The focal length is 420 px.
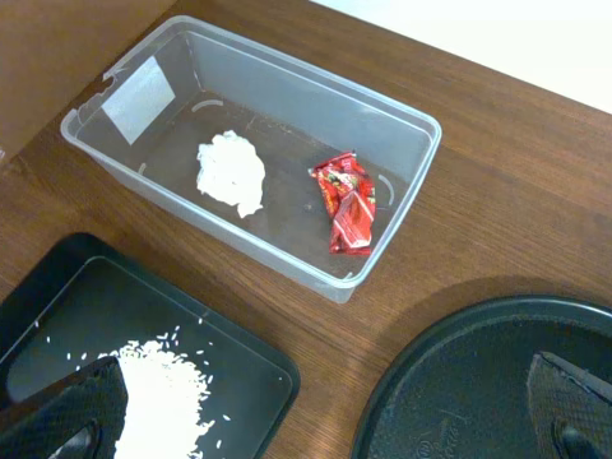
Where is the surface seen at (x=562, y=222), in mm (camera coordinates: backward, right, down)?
(-430, 278, -7)

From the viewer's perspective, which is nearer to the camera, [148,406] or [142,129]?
[148,406]

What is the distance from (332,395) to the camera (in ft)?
1.213

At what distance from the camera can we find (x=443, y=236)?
431 millimetres

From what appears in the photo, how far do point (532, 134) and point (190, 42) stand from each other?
0.412 meters

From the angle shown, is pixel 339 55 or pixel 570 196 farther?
pixel 339 55

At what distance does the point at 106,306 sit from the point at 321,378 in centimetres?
21.9

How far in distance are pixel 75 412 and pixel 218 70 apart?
1.520 ft

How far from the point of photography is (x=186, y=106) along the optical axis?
51.5 cm

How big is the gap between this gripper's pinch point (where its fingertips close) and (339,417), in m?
0.299

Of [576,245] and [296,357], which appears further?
[576,245]

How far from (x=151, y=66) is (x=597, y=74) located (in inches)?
19.91

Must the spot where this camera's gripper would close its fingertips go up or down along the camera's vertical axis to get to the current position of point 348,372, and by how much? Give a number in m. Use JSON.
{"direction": "down", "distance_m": 0.098}

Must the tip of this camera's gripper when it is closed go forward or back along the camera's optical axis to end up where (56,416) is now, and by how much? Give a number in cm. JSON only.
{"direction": "back", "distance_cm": 2.0}

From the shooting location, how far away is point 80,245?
42.1cm

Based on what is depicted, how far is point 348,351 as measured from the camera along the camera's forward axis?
38.6 cm

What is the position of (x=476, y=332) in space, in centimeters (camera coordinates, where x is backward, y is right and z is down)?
(-38.0, 16.1, 9.7)

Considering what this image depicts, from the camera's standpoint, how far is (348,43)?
0.562 metres

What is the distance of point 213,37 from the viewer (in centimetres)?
44.6

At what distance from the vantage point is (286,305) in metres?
0.408

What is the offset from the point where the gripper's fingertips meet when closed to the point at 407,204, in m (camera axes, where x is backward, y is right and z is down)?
(-0.242, 0.079, -0.054)

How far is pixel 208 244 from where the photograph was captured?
0.441 m

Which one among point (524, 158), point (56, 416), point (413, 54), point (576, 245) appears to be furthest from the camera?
point (413, 54)

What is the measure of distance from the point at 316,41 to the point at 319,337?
1.313 feet

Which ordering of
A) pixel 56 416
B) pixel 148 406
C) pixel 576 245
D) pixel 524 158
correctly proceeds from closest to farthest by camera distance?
pixel 56 416
pixel 148 406
pixel 576 245
pixel 524 158

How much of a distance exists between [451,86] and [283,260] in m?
0.348

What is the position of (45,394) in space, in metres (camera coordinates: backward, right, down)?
(-0.076, -0.046, 0.030)
